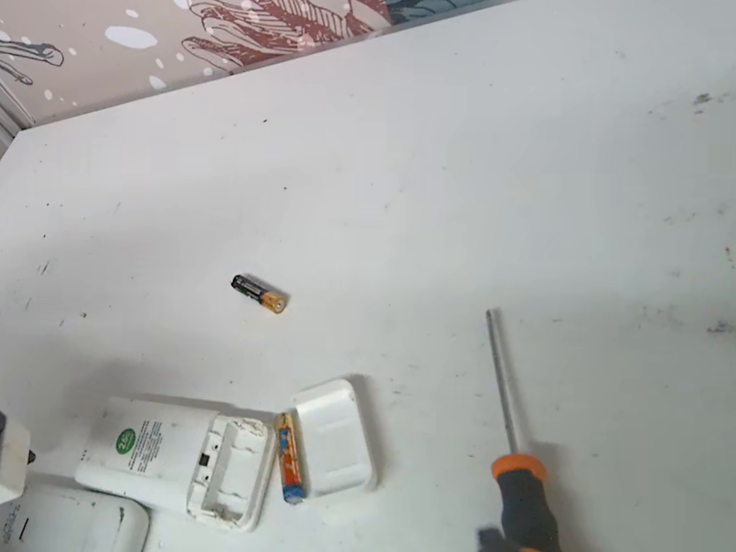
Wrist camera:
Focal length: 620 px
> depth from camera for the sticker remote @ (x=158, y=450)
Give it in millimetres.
342mm
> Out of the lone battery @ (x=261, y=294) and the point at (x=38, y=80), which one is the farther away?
the point at (x=38, y=80)
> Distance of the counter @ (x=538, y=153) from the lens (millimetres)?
389mm
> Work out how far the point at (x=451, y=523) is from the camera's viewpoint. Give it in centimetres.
29.4cm
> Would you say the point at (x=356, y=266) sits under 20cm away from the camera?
nope
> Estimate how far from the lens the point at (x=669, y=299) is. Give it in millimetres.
319mm
